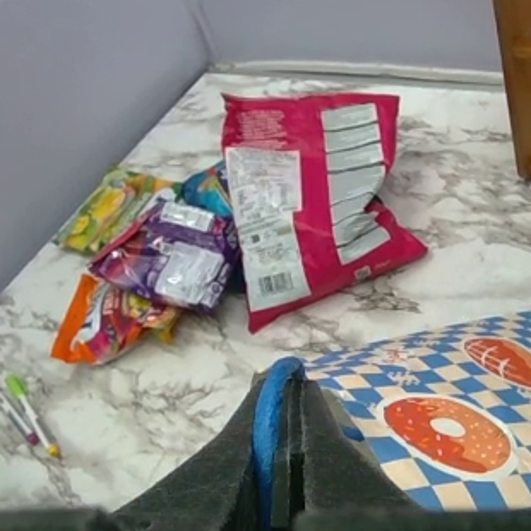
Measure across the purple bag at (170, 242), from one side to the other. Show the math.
Physical span ≈ 10.8 cm
Opposite edges: (152, 301), (183, 204)
Span in pixels = √((183 - 152)² + (301 - 204)²) = 102 px
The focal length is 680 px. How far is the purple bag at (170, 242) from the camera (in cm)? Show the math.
Depth = focal length · physical span / span in pixels = 680 · 10.8 / 102 = 72.0 cm
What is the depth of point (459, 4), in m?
0.79
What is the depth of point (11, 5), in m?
0.83
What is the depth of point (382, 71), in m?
0.91
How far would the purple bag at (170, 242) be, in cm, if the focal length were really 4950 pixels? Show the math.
Depth = focal length · physical span / span in pixels = 4950 · 10.8 / 102 = 524.1 cm
